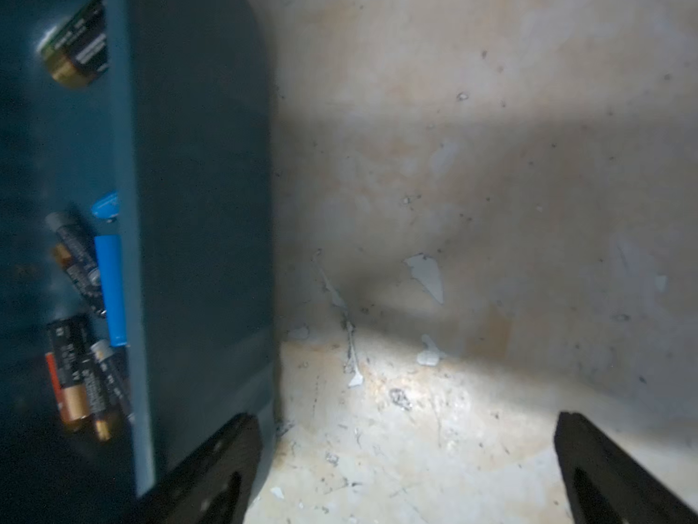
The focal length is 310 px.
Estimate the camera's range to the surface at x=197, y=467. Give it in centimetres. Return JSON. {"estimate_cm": 7.7}
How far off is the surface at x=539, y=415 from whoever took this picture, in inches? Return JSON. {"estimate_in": 4.2}
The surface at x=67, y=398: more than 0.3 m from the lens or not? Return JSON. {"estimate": false}
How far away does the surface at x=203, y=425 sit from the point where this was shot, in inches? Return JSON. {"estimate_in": 3.9}
